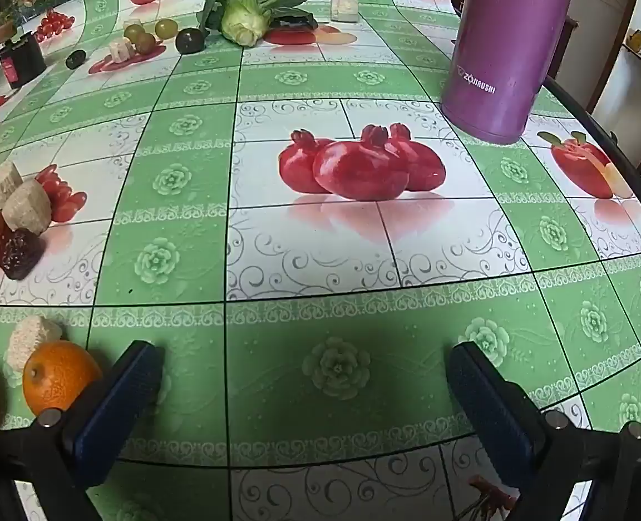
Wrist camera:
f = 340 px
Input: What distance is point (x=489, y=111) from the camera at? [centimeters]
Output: Estimated at 17.6 cm.
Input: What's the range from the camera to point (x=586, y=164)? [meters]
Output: Looks like 0.192 m.
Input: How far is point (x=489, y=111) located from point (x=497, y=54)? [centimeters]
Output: It's about 3.7 cm.
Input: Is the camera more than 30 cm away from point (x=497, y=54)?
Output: no
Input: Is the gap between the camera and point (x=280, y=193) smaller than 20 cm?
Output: yes
